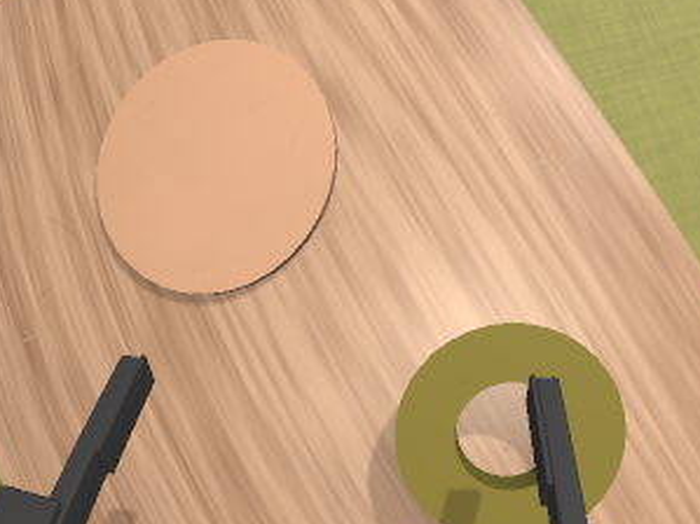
How far into the scene is the coaster at (216, 167), counting from the camera? [inches] Return JSON.
Answer: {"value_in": 8.2}
Find the depth of pixel (270, 59). [inches] Return JSON.
Answer: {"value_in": 8.3}
How far back from the lens is pixel (10, 10)? [inches] Return JSON.
Answer: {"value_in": 9.8}
